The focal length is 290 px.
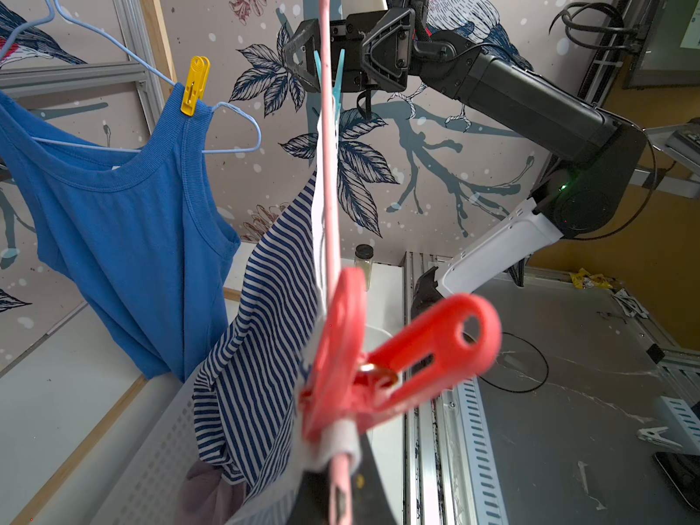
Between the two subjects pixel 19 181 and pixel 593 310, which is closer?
pixel 19 181

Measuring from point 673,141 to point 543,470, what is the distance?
0.499 m

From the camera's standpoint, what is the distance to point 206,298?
0.411 meters

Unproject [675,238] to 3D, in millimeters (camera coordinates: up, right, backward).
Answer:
(57, 787, -761)

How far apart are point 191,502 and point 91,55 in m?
0.887

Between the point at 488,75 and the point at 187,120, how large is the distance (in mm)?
350

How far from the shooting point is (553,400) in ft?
1.824

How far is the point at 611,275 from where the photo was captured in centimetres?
85.3

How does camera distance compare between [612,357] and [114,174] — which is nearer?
[114,174]

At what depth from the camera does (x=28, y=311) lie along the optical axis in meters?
0.565

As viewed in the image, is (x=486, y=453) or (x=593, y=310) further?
(x=593, y=310)

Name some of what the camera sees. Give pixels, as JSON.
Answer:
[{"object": "red plastic peg", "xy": [392, 359]}]

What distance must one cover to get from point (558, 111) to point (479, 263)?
21.8cm

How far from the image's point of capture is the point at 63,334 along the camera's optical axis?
1.873 feet

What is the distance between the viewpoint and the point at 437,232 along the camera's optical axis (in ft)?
2.801

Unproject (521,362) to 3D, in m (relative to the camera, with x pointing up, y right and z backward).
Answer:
(-0.186, 0.342, -0.618)

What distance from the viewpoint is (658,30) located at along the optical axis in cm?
42.7

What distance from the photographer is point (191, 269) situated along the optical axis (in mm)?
382
